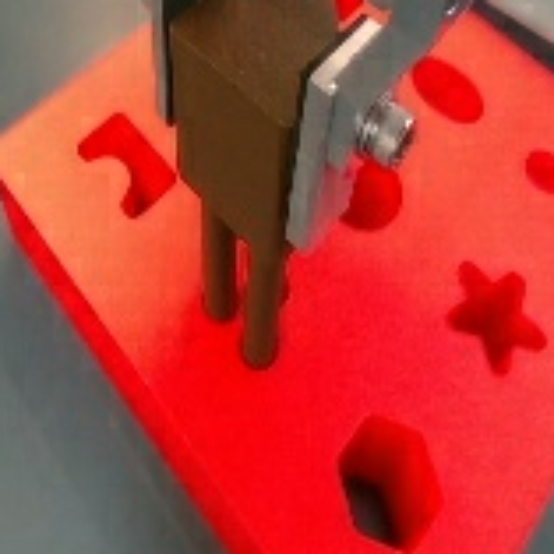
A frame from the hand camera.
<question>Say the depth of the spot at pixel x=114, y=354. (in cm) Reply in plain English.</question>
<answer>The spot at pixel x=114, y=354 appears at a camera distance of 21.4 centimeters.</answer>
<question>Say the depth of the spot at pixel x=418, y=72. (in cm) Reply in plain English.</question>
<answer>The spot at pixel x=418, y=72 appears at a camera distance of 28.9 centimeters.</answer>
<question>Say the depth of the spot at pixel x=347, y=51. (in cm) Reply in plain English.</question>
<answer>The spot at pixel x=347, y=51 appears at a camera distance of 11.0 centimeters.</answer>
<question>Say the depth of the spot at pixel x=178, y=513. (in cm) Reply in plain English.</question>
<answer>The spot at pixel x=178, y=513 appears at a camera distance of 22.7 centimeters.</answer>
<question>Say the depth of the spot at pixel x=86, y=474. (in cm) Reply in plain English.</question>
<answer>The spot at pixel x=86, y=474 appears at a camera distance of 22.7 centimeters.</answer>
<question>Say the depth of the spot at pixel x=199, y=167. (in cm) Reply in plain English.</question>
<answer>The spot at pixel x=199, y=167 appears at a camera distance of 14.4 centimeters.</answer>
<question>The spot at pixel x=456, y=82 is less than 10 centimeters from camera, true?</question>
<answer>No</answer>
<question>distance the spot at pixel x=347, y=51 and the spot at pixel x=456, y=82
(in cm) Reply in plain English.</question>
<answer>The Euclidean distance from the spot at pixel x=347, y=51 to the spot at pixel x=456, y=82 measures 19.8 centimeters.</answer>
